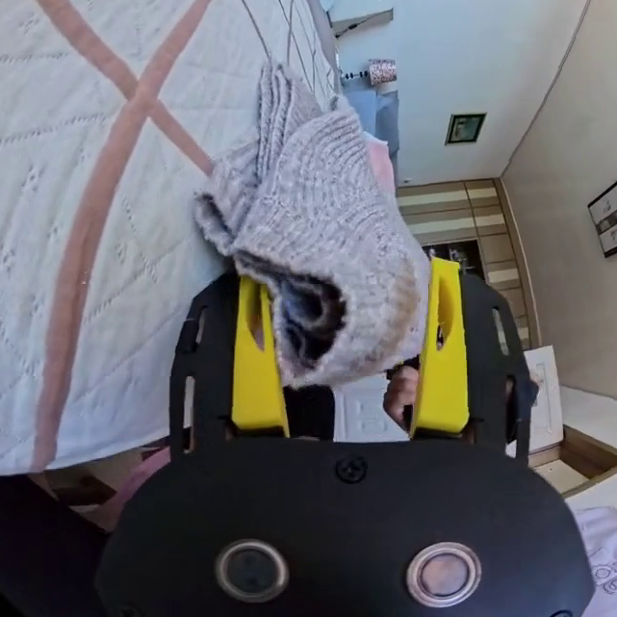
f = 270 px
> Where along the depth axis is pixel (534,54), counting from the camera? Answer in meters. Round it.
1.23 meters
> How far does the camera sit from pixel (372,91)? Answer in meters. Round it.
1.95 meters
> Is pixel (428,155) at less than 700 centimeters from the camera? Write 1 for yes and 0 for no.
1
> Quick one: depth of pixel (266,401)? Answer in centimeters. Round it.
7 centimeters
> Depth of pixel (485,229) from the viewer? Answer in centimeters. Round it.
369 centimeters
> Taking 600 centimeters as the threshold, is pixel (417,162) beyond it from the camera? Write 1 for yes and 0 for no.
0
